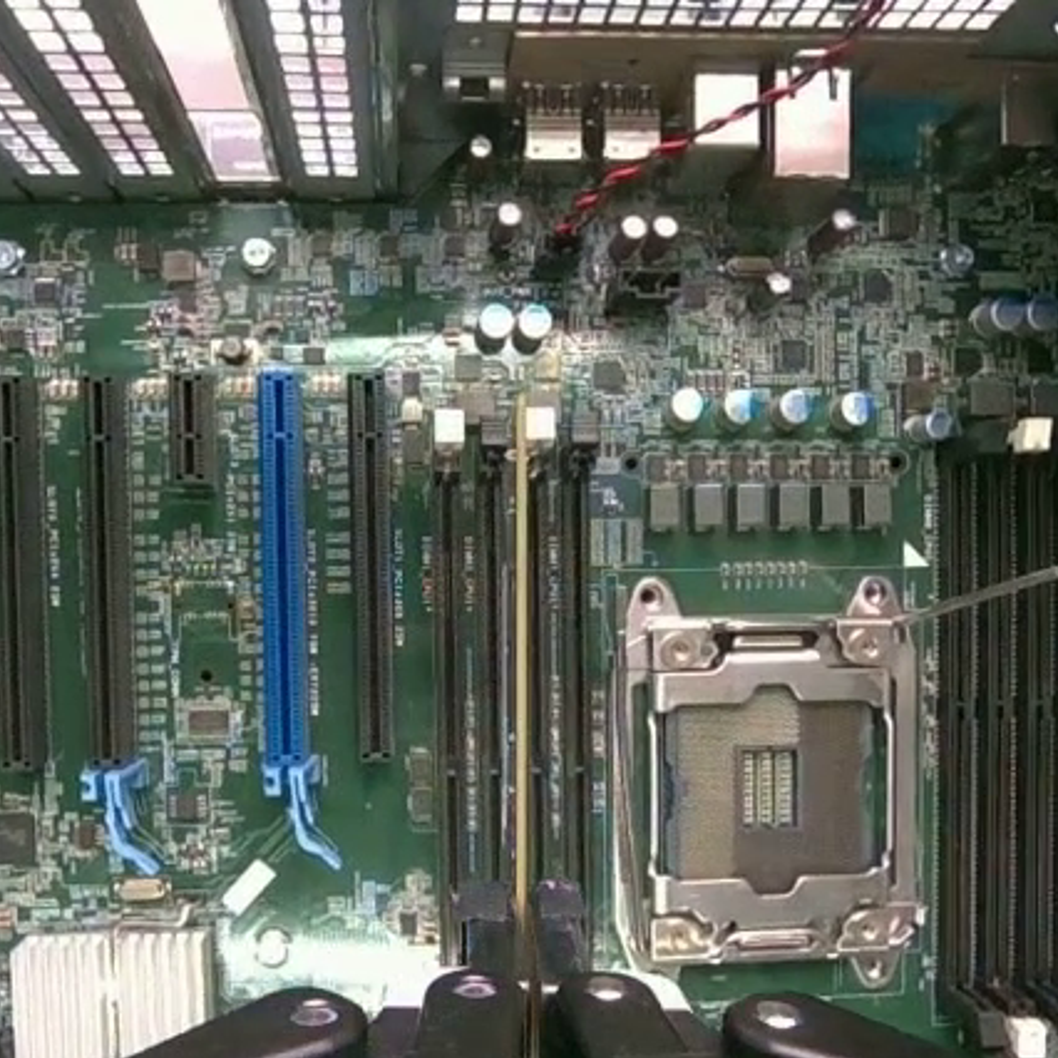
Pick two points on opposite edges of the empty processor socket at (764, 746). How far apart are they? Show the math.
Real size ~ 8.3 cm
Opposite edges: (764, 619), (764, 959)
Apparent size = 959 - 619 = 340 px
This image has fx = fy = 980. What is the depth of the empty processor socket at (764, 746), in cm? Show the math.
Distance from the camera = focal length * real size / apparent size = 980 * 8.3 / 340 = 23.9 cm
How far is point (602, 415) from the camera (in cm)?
23.6
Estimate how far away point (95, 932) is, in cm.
23.2
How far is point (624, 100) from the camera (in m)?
0.219
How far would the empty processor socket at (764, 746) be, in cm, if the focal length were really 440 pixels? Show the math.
Distance from the camera = focal length * real size / apparent size = 440 * 8.3 / 340 = 10.7 cm
